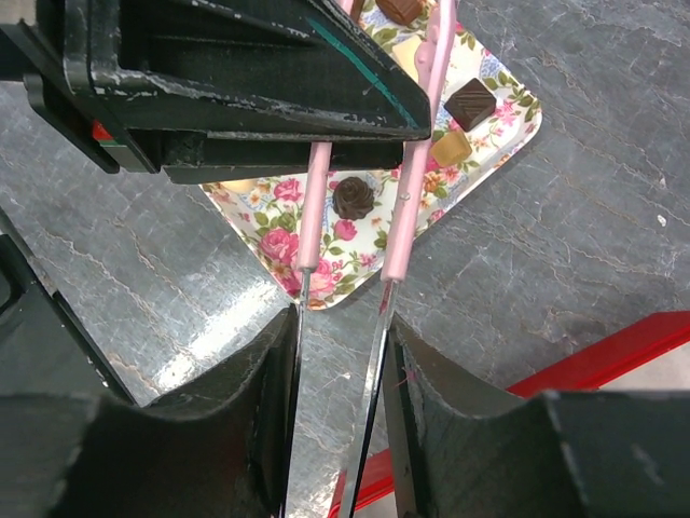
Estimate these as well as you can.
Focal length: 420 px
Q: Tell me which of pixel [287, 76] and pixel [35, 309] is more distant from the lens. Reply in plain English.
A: That's pixel [35, 309].
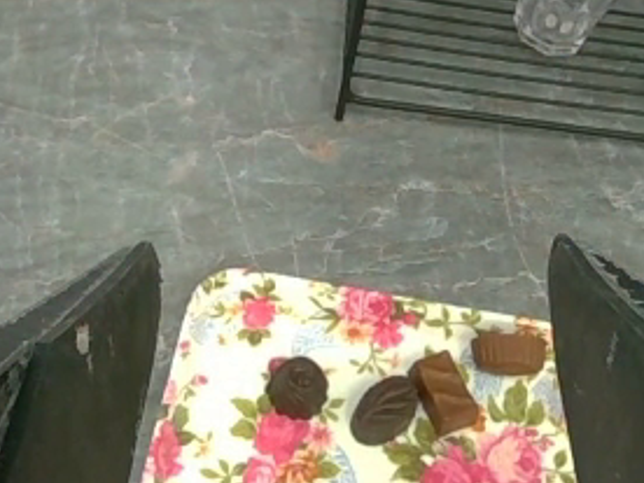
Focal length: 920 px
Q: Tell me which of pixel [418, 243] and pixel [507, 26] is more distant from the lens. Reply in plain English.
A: That's pixel [507, 26].
